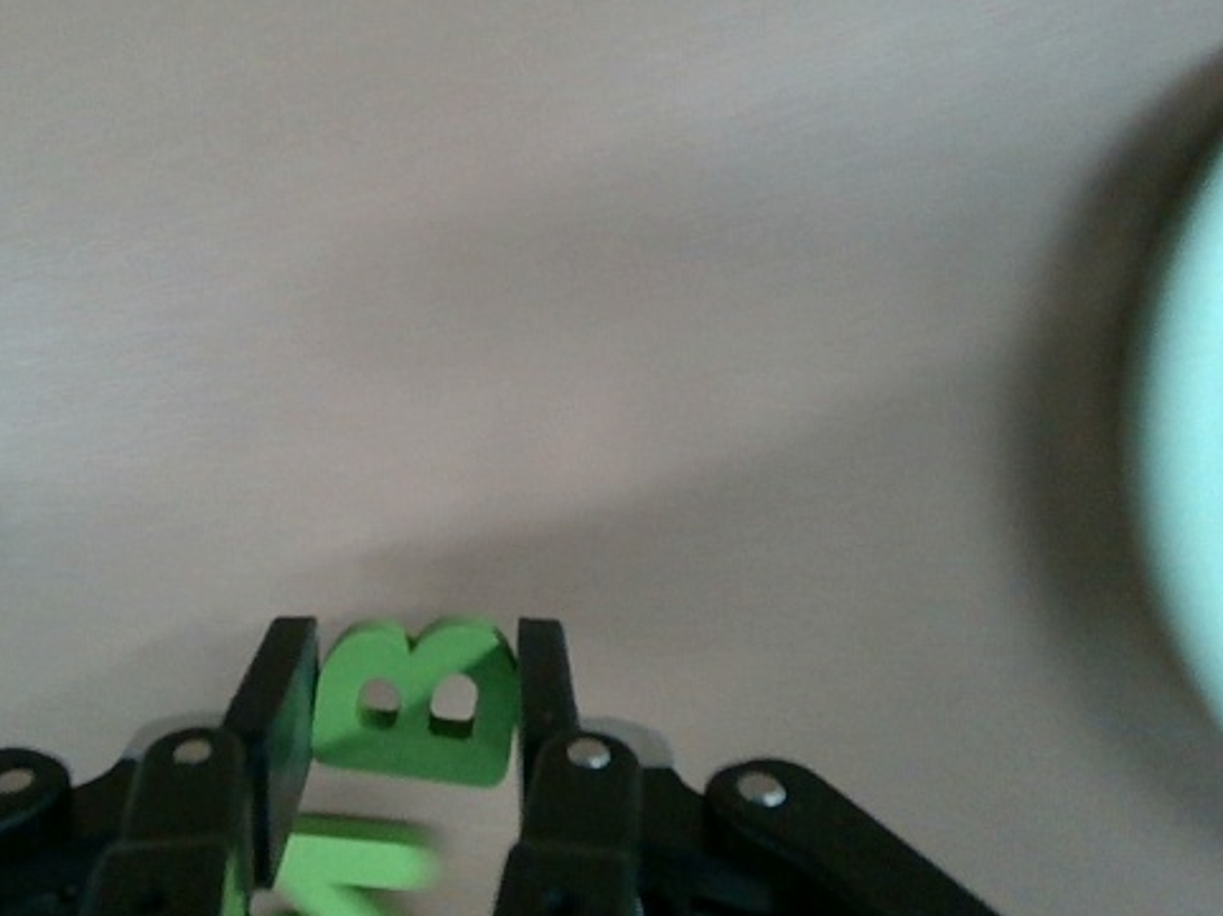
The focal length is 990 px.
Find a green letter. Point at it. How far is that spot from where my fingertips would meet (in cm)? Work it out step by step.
Where the fingertips would meet: pixel (413, 704), depth: about 16.4 cm
Green letter: pixel (413, 741), depth: about 15.6 cm
Ahead = object depth - fingertip depth = 15.6 - 16.4 = -0.8 cm
Right of the fingertips: about 0.0 cm
Down from the fingertips: about 0.3 cm
Straight-line distance = sqrt(ahead^2 + right^2 + down^2) = sqrt((-0.8)^2 + 0.0^2 + 0.3^2) = 0.9 cm
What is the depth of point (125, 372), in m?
0.192
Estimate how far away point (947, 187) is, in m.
0.200
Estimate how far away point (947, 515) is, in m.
0.202
